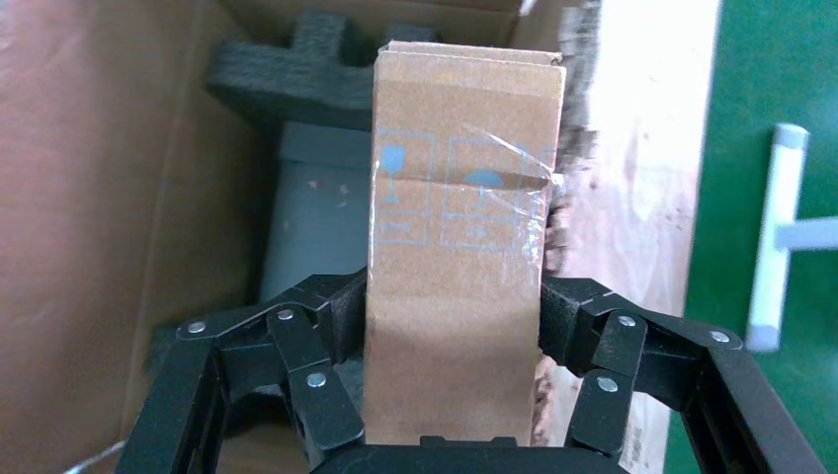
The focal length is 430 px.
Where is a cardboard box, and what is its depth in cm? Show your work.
Pixel: (460, 211)
Edge pixels: (371, 242), (541, 248)
Apparent size = √((541 - 371)² + (248 - 242)²) = 170 px
Actual size ≈ 4.9 cm
Distance = focal length × actual size / apparent size = 430 × 4.9 / 170 = 12.4 cm
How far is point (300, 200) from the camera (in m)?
0.46
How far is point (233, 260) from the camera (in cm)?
46.1
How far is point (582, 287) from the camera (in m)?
0.13
